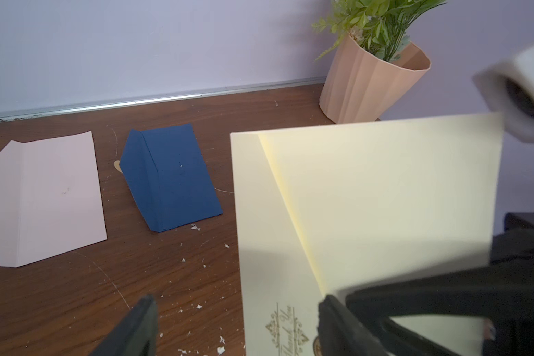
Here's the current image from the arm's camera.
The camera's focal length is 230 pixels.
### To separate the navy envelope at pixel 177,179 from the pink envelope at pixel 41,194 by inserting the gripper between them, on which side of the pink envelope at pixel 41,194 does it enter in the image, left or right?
Right

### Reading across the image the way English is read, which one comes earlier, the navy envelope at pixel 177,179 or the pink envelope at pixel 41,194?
The pink envelope

